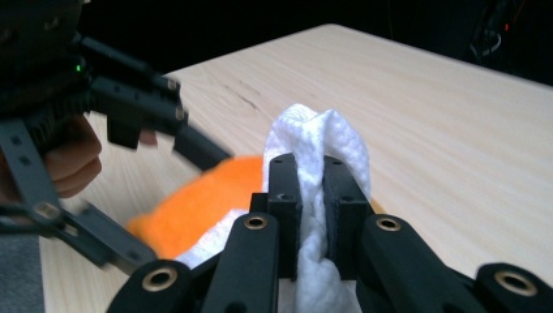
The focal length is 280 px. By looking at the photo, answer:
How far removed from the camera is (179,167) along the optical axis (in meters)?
0.31

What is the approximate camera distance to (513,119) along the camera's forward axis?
338 mm

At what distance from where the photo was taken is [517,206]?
9.52 inches

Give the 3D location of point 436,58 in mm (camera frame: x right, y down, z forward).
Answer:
(275, -169, 484)

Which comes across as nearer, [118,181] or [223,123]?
[118,181]

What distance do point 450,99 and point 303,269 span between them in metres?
0.39

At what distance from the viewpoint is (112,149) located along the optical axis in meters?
0.34

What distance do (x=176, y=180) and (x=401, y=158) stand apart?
0.23 meters

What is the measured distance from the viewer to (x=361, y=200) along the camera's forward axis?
74 mm

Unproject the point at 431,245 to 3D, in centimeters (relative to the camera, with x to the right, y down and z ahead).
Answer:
(12.1, 7.0, 21.9)

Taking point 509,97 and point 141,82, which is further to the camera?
point 509,97

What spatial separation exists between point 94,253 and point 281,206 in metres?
0.09

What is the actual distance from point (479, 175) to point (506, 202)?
3.5 cm

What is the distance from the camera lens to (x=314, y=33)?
613 mm

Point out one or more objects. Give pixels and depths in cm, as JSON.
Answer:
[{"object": "crumpled white wipe", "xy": [317, 168], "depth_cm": 9.4}]

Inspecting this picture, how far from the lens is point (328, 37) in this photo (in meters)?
0.59

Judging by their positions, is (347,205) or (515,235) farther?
(515,235)

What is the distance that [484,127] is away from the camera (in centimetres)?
32.9
